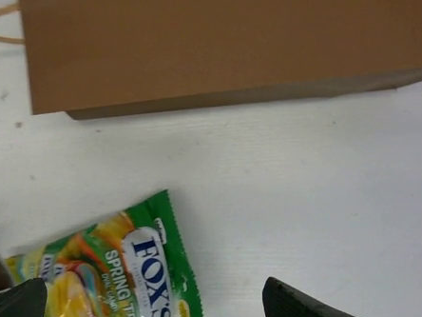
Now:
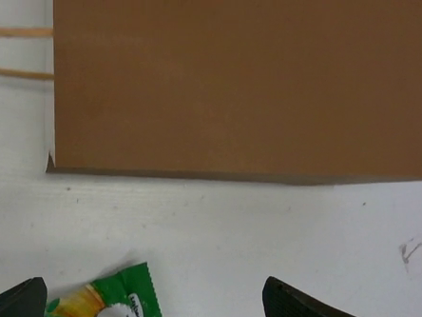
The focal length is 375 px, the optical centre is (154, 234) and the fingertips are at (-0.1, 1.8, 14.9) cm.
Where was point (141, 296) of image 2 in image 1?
[163, 220]
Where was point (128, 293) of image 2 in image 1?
[154, 218]
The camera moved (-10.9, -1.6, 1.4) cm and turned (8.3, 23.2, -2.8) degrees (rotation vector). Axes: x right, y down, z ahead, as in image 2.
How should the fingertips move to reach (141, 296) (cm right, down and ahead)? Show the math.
Same point in image 1: (163, 220)
Lens distortion: small
With the camera's turn undone = (163, 220) rotated by (-8.3, -23.2, 2.8) degrees = (3, 273)
Shift in x = 3 - 141 = -138 px
Pixels from centre = 3 - 154 = -151 px
Depth = (focal length * move right - pixels from centre * move ahead) / shift = (375 * (-10.9) - (-151) * 1.4) / (-138) = (-4087.5 - (-211.4)) / (-138) = -3876.1 / (-138) = 28.1 cm
Right of the camera = (x - centre x) * depth / focal length = (141 - 154) * 28.1 / 375 = -1.0 cm
Down from the camera = (y - centre y) * depth / focal length = (296 - 234) * 28.1 / 375 = 4.6 cm
Offset = (right, down, depth) - fingertips = (-1.0, 4.6, 28.1) - (-0.1, 1.8, 14.9) = (-0.9, 2.8, 13.2) cm
If I closed now, would that point be between the fingertips? no
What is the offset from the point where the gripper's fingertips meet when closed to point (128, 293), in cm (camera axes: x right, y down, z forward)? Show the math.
Same point in image 1: (154, 218)
Lens distortion: small
With the camera's turn undone = (154, 218) rotated by (-8.3, -23.2, 2.8) degrees = (-8, 270)
Shift in x = -8 - 128 = -136 px
Pixels from centre = -8 - 154 = -162 px
Depth = (focal length * move right - pixels from centre * move ahead) / shift = (375 * (-10.9) - (-162) * 1.4) / (-136) = (-4087.5 - (-226.8)) / (-136) = -3860.7 / (-136) = 28.4 cm
Right of the camera = (x - centre x) * depth / focal length = (128 - 154) * 28.4 / 375 = -2.0 cm
Down from the camera = (y - centre y) * depth / focal length = (293 - 234) * 28.4 / 375 = 4.5 cm
Offset = (right, down, depth) - fingertips = (-2.0, 4.5, 28.4) - (-0.1, 1.8, 14.9) = (-1.9, 2.7, 13.5) cm
If I closed now, would that point be between the fingertips? no
